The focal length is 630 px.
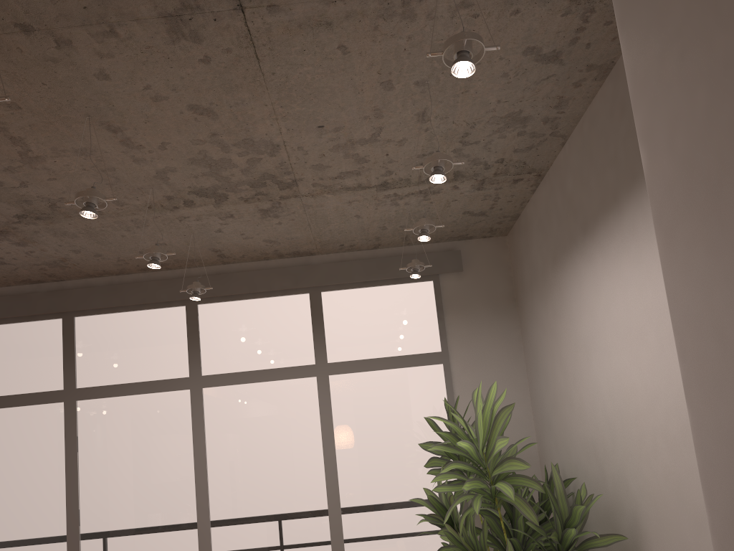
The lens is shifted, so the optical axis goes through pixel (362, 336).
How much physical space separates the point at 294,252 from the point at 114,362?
171 cm

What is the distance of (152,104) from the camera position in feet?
9.21

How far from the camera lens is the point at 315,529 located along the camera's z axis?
4880 millimetres

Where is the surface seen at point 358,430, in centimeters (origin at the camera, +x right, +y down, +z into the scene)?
(-3, 73, 500)

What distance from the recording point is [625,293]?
3002 millimetres

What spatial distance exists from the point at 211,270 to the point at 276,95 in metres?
2.61

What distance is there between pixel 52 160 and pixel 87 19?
117 centimetres

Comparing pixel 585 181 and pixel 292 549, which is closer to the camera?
pixel 585 181

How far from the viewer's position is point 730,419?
0.95 m

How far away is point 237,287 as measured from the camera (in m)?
5.17

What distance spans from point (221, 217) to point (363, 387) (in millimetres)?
1743

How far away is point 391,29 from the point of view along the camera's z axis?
2.46 metres

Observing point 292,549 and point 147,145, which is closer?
point 147,145

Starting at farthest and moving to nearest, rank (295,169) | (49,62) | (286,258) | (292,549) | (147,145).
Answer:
(286,258), (292,549), (295,169), (147,145), (49,62)

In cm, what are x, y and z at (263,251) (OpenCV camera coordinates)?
(-78, -68, 501)

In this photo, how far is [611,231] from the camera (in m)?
3.10

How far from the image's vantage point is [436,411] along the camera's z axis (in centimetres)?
501

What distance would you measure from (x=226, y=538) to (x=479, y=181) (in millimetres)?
3224

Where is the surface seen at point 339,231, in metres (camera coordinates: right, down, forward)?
(-0.17, -0.79, 4.71)

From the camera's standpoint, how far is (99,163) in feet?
10.8

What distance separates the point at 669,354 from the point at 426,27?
1.64m

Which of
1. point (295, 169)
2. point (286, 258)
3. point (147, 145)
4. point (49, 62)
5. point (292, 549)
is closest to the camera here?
point (49, 62)
